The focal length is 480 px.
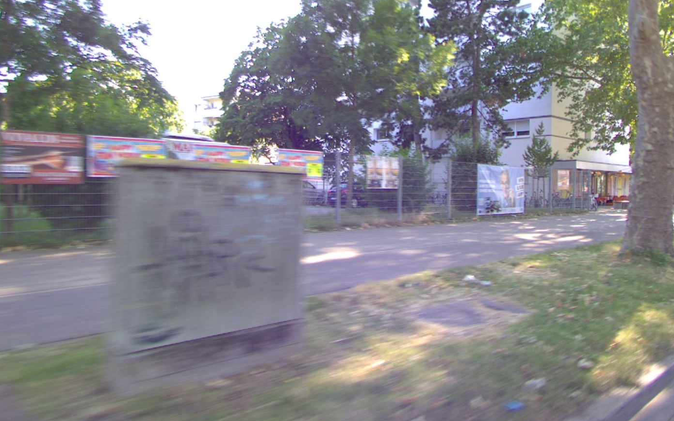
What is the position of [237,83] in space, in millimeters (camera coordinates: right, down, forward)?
(-7200, -8816, 34009)

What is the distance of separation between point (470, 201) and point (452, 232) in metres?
8.46

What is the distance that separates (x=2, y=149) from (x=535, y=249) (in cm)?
959

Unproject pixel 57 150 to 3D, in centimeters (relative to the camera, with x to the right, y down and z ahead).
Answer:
(-477, -98, 802)

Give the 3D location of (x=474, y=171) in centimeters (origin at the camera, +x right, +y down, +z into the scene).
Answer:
(558, -152, 1975)

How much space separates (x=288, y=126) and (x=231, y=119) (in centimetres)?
620

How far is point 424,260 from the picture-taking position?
7896 millimetres

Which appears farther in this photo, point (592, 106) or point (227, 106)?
point (227, 106)

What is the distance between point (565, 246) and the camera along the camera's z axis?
378 inches

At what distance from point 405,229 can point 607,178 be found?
3639 cm

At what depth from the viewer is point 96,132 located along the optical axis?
9359 millimetres

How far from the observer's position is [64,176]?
8.13 meters

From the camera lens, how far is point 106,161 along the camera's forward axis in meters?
8.55

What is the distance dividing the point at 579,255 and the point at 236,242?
610 centimetres

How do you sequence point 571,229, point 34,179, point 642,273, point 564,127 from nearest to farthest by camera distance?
point 642,273 → point 34,179 → point 571,229 → point 564,127

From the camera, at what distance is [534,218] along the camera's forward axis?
55.4ft

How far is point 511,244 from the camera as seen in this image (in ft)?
33.5

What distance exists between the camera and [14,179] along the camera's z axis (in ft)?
25.0

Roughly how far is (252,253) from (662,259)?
6.44 meters

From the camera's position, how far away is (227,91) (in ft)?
112

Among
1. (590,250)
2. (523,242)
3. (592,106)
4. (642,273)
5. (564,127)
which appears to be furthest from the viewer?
(564,127)

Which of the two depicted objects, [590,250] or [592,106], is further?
[592,106]

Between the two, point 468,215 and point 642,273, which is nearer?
point 642,273
